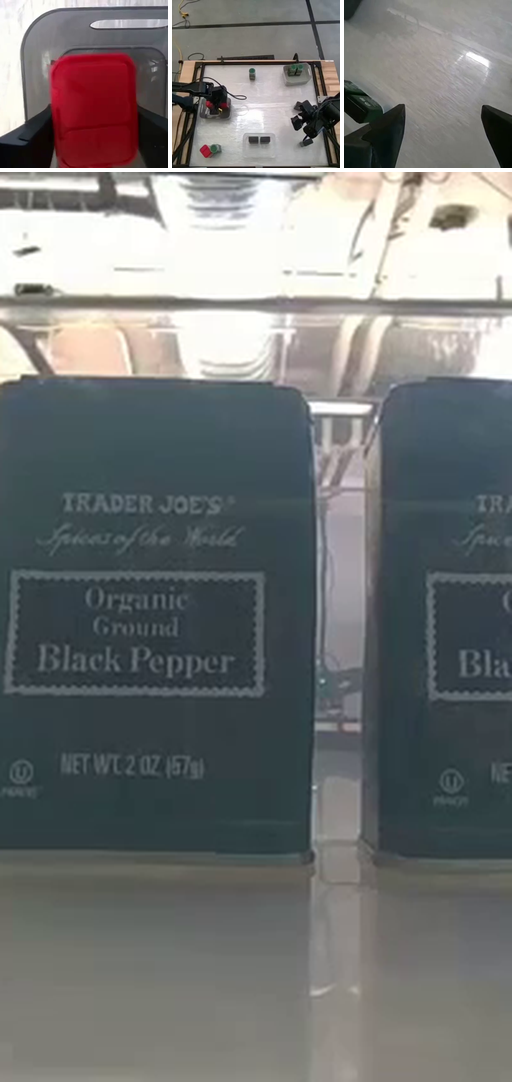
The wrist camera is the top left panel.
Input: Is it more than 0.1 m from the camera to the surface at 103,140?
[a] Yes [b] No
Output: [b] No
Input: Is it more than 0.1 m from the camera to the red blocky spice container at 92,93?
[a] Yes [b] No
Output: [b] No
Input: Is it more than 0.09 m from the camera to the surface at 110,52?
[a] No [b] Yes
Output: [b] Yes
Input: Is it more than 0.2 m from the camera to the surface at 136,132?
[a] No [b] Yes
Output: [a] No
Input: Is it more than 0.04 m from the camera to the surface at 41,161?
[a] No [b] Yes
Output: [b] Yes
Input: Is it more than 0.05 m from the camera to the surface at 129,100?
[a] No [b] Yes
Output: [b] Yes
